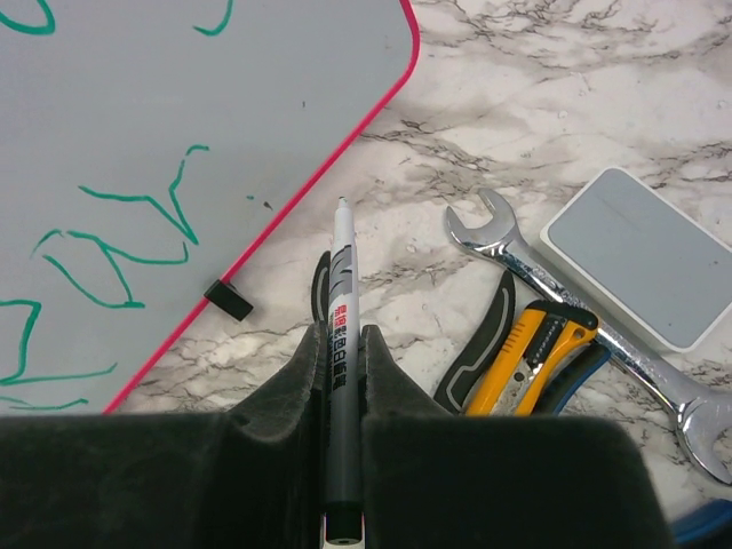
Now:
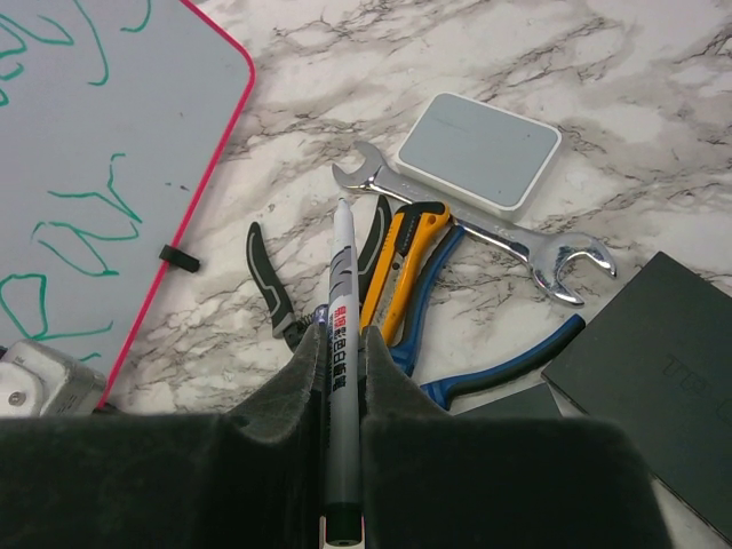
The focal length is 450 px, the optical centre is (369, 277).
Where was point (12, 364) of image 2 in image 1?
out of view
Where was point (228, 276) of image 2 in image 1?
[277, 311]
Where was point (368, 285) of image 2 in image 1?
[472, 384]
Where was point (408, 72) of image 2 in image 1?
[560, 115]
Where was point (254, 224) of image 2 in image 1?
[326, 254]
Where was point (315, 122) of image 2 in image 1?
[427, 139]
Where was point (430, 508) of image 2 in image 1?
on the gripper
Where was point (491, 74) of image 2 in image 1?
[663, 156]
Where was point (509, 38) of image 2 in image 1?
[692, 116]
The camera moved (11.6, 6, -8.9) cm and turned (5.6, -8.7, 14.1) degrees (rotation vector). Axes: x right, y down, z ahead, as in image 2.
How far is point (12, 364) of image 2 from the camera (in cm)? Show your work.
Same point in image 1: out of view, so can't triangulate
Depth by eye ≈ 18.4 cm
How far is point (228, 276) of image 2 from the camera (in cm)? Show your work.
Same point in image 1: (277, 311)
Lens distortion: small
With the camera's turn undone = (277, 311) rotated by (-5.6, 8.7, -14.1) degrees = (361, 367)
Shift in x = 361 − 228 = 133 px
Pixels from centre = 361 − 369 = -8 px
Depth = (focal length × move right − pixels from centre × move ahead) ÷ shift = (450 × 11.6 − (-8) × (-8.9)) ÷ 133 = (5220 − 71.2) ÷ 133 = 5148.8 ÷ 133 = 38.7 cm
